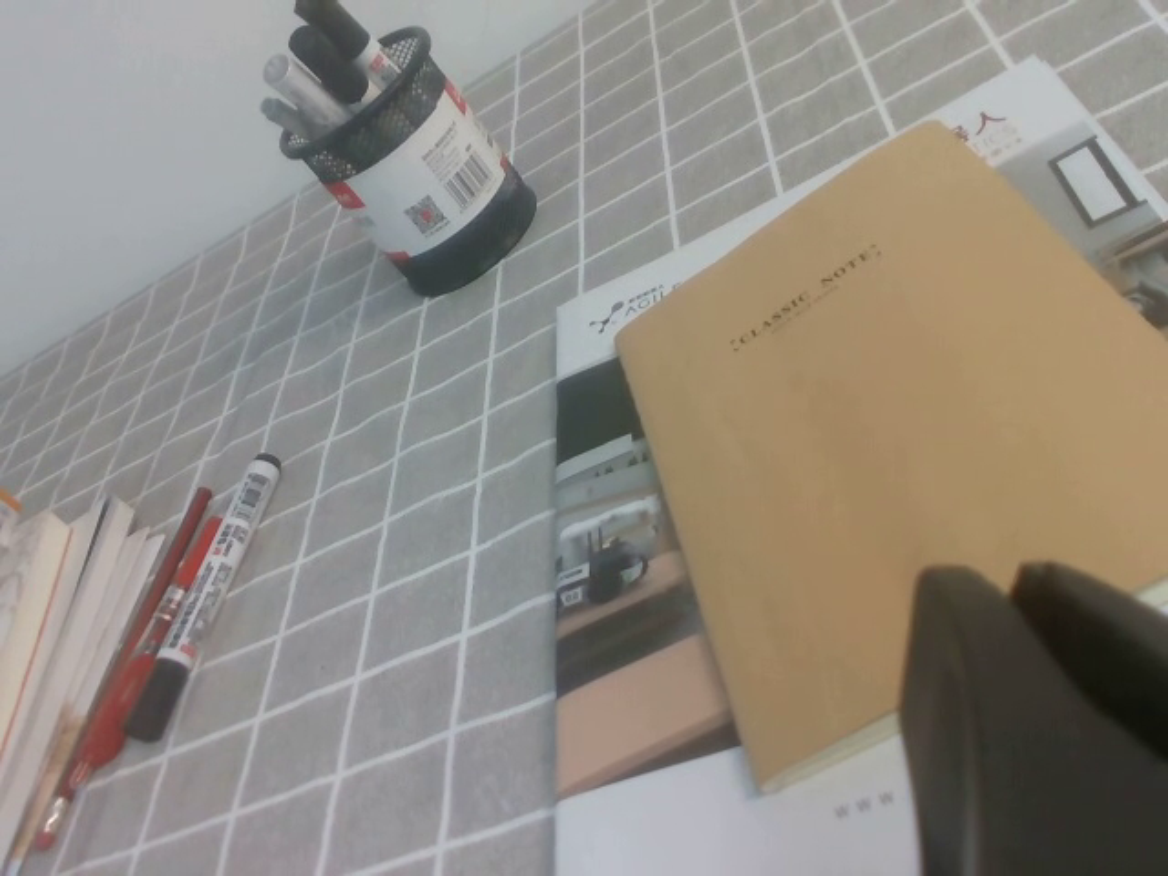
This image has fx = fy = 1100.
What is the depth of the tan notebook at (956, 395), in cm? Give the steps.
Actual size ≈ 14.0 cm
Opposite edges: (678, 539), (1130, 305)
Apparent size = √((1130 - 678)² + (539 - 305)²) = 509 px
Depth = focal length × actual size / apparent size = 1100 × 14.0 / 509 = 30.3 cm
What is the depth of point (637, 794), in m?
0.296
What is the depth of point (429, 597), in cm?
41.4
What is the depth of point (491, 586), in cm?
39.8
